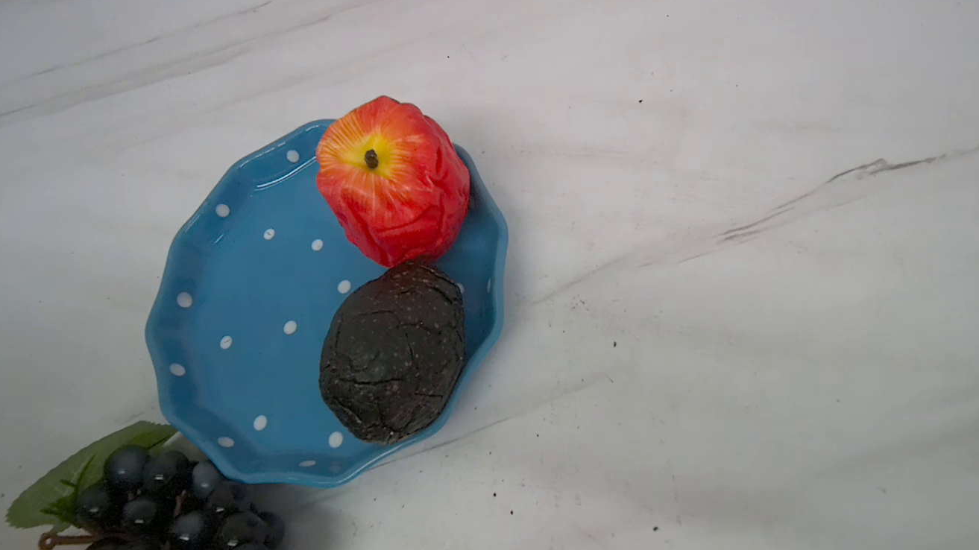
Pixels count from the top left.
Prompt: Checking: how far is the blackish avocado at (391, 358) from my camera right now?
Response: About 19.7 cm.

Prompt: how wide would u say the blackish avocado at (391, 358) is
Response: About 5.6 cm.

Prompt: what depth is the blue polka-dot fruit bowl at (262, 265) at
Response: About 28.7 cm.

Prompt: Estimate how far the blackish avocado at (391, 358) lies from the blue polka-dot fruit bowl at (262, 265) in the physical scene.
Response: About 13.9 cm.

